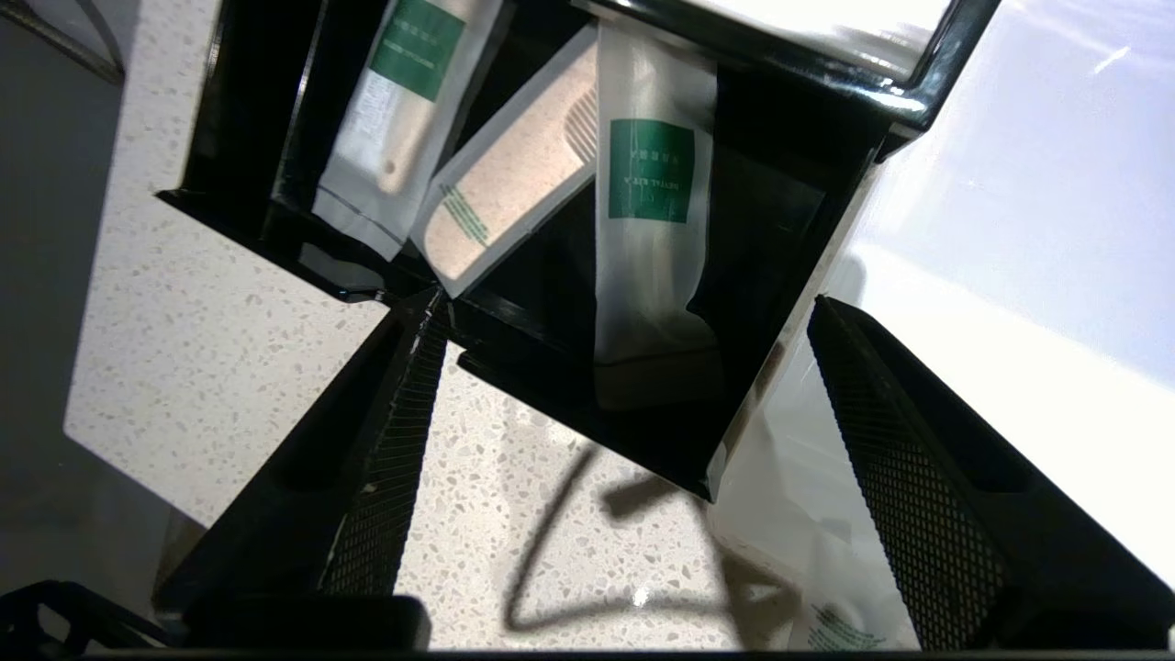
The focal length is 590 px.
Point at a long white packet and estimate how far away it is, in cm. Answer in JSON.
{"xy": [434, 30], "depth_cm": 19.8}
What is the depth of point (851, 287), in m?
0.206
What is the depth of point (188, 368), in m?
0.291
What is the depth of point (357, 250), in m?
0.223
